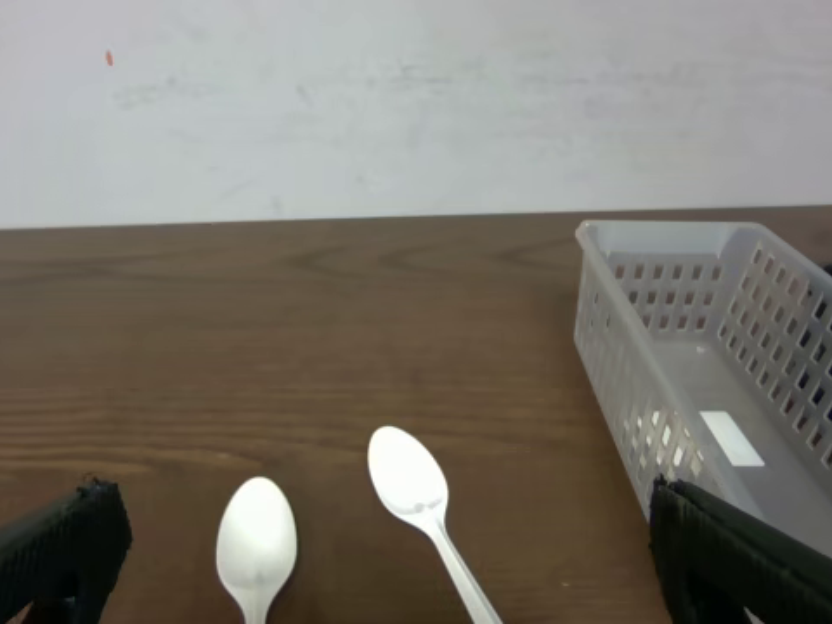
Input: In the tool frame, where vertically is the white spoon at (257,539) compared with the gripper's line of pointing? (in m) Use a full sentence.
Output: To line the gripper up with the white spoon at (257,539) in its own frame, it must move 0.145 metres down.
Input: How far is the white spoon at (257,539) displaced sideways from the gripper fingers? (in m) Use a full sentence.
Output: The TCP must translate sideways to align with the white spoon at (257,539), by 0.060 metres left.
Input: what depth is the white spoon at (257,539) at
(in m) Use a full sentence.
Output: Along the camera's viewing axis, the white spoon at (257,539) is 0.270 metres out.
